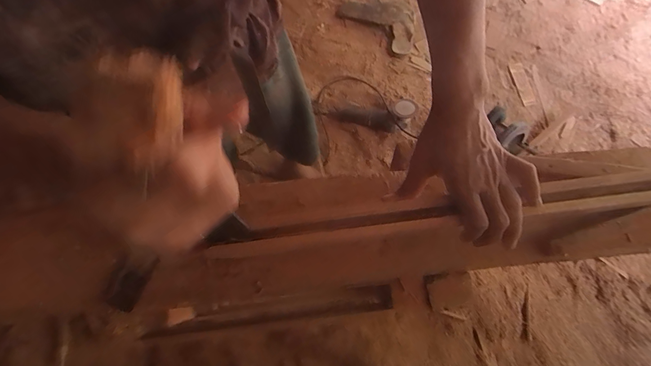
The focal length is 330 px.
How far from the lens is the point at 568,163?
1.574ft

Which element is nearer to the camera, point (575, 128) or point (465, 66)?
point (465, 66)

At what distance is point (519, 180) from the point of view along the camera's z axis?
0.361 m

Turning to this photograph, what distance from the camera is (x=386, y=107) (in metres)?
1.280

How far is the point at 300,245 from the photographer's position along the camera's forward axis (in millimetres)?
469

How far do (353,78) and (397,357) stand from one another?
3.300 feet

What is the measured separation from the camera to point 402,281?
0.493 m

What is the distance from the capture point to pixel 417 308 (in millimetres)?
489

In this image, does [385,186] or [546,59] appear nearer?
[385,186]

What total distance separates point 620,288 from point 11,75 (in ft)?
4.866

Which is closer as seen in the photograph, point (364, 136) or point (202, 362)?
point (202, 362)

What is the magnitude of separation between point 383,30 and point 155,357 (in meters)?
1.428

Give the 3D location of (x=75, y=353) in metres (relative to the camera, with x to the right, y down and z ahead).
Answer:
(-0.786, 0.536, 1.041)

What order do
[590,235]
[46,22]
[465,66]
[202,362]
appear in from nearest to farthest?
[46,22] < [465,66] < [590,235] < [202,362]

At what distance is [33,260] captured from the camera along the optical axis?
46.3cm

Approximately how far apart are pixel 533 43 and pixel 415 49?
0.485 m

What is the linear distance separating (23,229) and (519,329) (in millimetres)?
1207

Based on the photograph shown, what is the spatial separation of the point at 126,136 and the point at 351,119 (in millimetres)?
1185

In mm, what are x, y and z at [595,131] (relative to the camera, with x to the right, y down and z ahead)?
(991, -187, 1212)

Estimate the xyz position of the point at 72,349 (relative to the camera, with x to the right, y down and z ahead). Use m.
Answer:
(-0.799, 0.524, 1.044)

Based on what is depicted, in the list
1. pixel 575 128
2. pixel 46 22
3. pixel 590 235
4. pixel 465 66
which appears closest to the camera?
pixel 46 22

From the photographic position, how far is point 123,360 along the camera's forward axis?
1050 millimetres

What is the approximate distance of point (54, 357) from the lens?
1.026 metres
